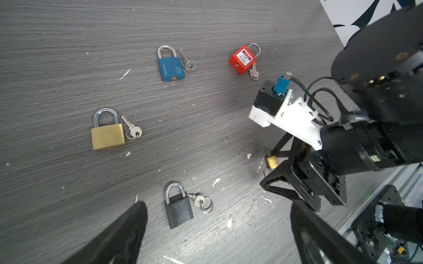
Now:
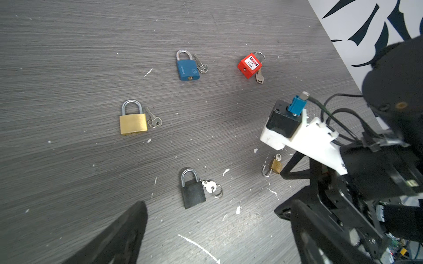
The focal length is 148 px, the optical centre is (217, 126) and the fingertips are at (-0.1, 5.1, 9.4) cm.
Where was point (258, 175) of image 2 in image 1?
[251, 182]
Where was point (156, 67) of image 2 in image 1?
[134, 67]
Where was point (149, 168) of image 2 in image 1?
[129, 185]
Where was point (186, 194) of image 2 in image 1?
[170, 212]
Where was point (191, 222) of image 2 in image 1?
[178, 241]
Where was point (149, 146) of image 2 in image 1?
[128, 161]
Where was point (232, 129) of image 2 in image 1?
[223, 134]
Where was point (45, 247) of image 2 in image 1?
out of view
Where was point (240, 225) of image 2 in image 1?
[232, 239]
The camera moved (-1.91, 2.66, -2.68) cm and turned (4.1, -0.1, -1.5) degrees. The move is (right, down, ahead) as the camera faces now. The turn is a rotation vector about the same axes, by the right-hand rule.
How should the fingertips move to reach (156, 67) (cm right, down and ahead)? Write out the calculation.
Same point in image 1: (134, 67)
Lens distortion: small
Corrected for the turn = (134, 67) rotated by (-4.1, 0.1, 1.5) degrees = (138, 77)
Disparity in x = 138 - 156 = -18 px
Pixels from centre = 138 - 217 = -79 px
Depth = (focal length * move right - pixels from centre * move ahead) / disparity = (148 * (-1.91) - (-79) * (-2.68)) / (-18) = (-282.68 - 211.72) / (-18) = -494.4 / (-18) = 27.5 cm
Right of the camera ~ -11.3 cm
Down from the camera ~ -10.2 cm
Offset = (right, down, depth) - fingertips = (-11.3, -10.2, 27.5) - (-0.1, 5.1, 9.4) = (-11.2, -15.3, 18.1) cm
Would closing now pinch that exact spot? no
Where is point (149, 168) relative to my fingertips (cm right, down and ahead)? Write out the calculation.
Same point in image 1: (129, 185)
Lens distortion: small
Corrected for the turn = (129, 185) rotated by (-4.1, 0.1, 1.5) degrees = (125, 195)
Disparity in y = 195 - 168 = 27 px
Pixels from centre = 195 - 126 = 69 px
Depth = (focal length * move down - pixels from centre * move ahead) / disparity = (148 * 2.66 - 69 * (-2.68)) / 27 = (393.68 - (-184.92)) / 27 = 578.6 / 27 = 21.4 cm
Right of the camera ~ -9.8 cm
Down from the camera ~ 5.7 cm
Offset = (right, down, depth) - fingertips = (-9.8, 5.7, 21.4) - (-0.1, 5.1, 9.4) = (-9.7, 0.6, 12.0) cm
Would closing now pinch that exact spot? no
